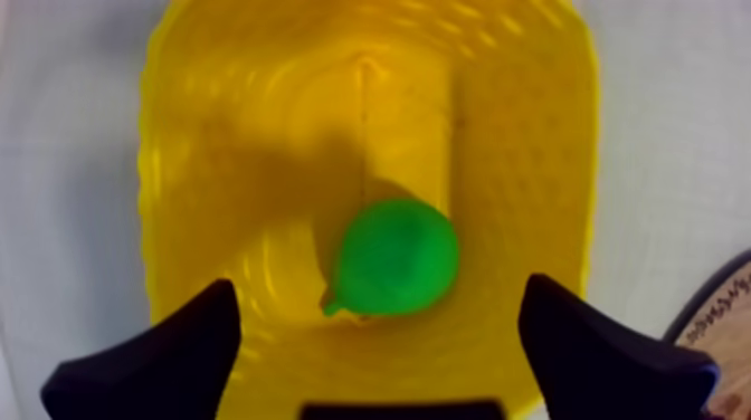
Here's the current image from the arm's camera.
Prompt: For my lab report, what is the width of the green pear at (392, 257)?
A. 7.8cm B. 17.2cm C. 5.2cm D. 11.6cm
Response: A

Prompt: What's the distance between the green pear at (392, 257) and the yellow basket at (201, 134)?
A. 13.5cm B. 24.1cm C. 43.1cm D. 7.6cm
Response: A

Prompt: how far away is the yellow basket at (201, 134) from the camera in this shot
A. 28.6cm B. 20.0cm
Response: B

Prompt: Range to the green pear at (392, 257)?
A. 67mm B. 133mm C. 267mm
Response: C

